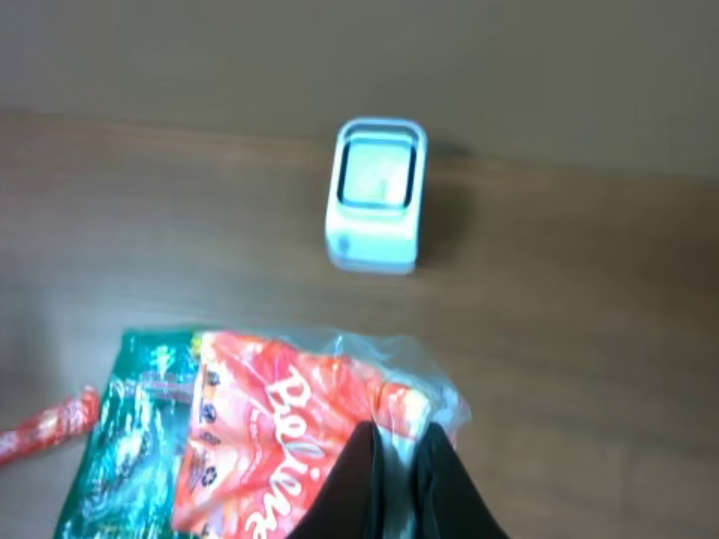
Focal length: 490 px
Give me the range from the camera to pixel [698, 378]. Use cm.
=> 39.8 cm from the camera.
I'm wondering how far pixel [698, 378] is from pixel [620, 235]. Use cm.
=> It's about 15.3 cm.
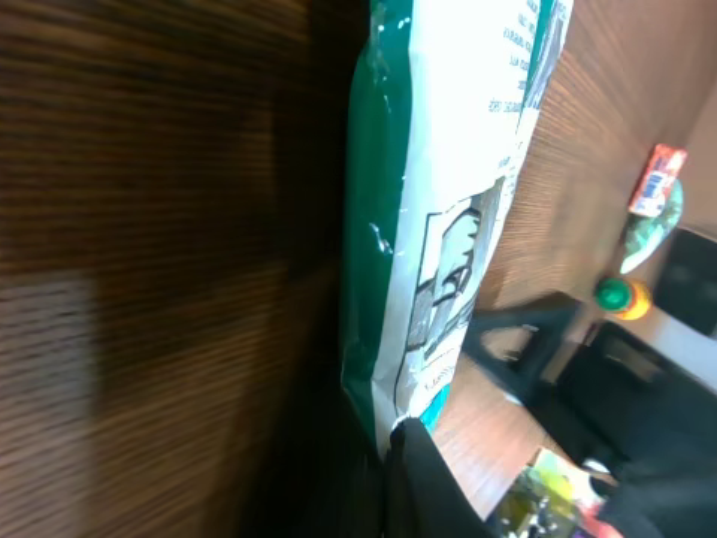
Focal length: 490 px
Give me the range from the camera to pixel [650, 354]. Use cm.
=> 22.0 cm from the camera.
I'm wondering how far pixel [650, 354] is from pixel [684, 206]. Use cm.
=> It's about 62.1 cm.
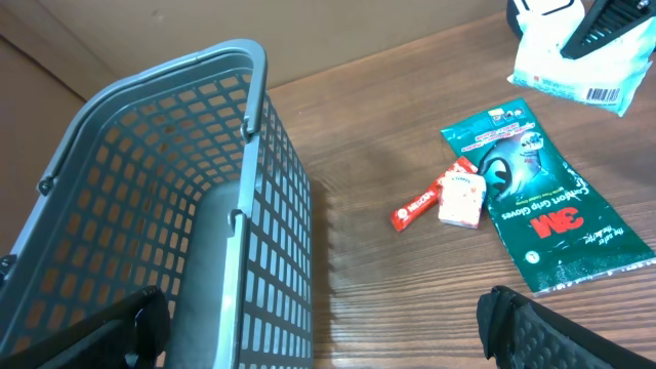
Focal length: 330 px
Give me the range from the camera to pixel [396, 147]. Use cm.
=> 59.7 cm from the camera.
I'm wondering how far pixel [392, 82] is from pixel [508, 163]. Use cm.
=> It's about 29.1 cm.
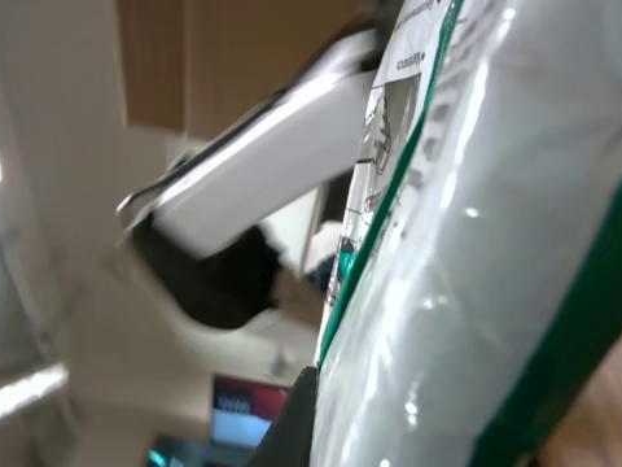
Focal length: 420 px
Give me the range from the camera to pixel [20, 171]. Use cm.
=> 257.9 cm from the camera.
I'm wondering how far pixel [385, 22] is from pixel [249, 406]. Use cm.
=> It's about 167.2 cm.
